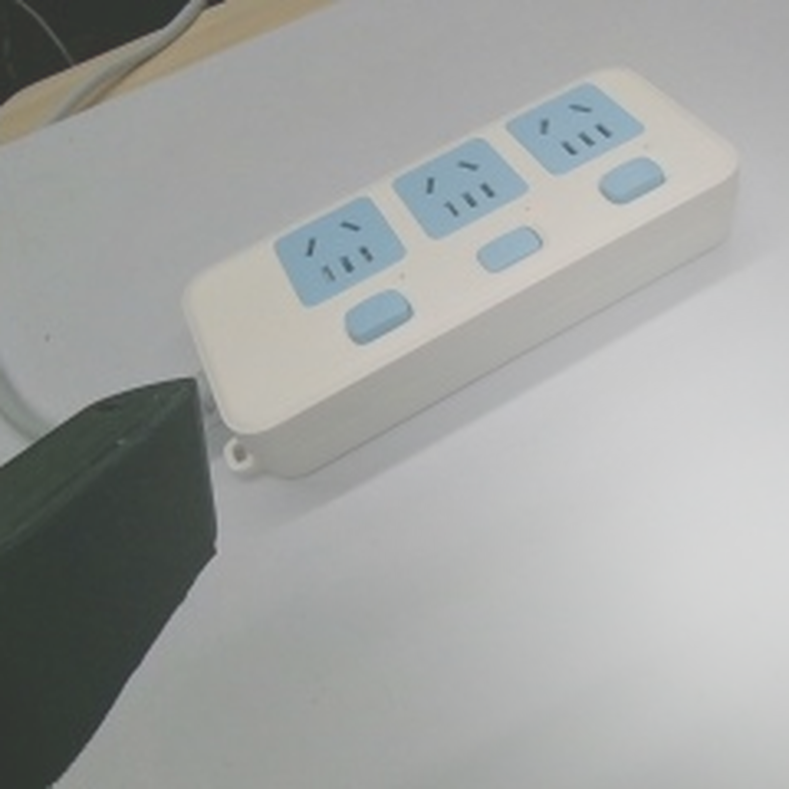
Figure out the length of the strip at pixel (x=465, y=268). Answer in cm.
Approximately 16.3 cm.
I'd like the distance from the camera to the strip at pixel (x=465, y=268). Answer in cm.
About 20.2 cm.
